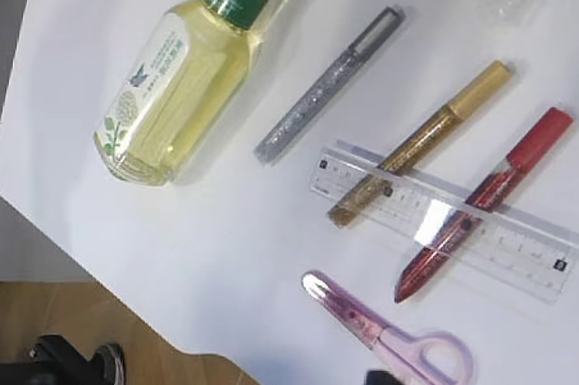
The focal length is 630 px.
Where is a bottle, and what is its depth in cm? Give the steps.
Pixel: (195, 64)
Opposite edges: (147, 45), (232, 95)
Size in pixels = √((232 − 147)² + (95 − 45)²) = 99 px
Physical size ≈ 7.2 cm
Depth = focal length × physical size / size in pixels = 630 × 7.2 / 99 = 45.8 cm
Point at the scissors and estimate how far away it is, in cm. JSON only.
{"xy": [405, 353], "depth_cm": 37.4}
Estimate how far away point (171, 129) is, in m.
0.48
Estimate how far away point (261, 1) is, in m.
0.43
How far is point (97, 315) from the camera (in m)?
1.91
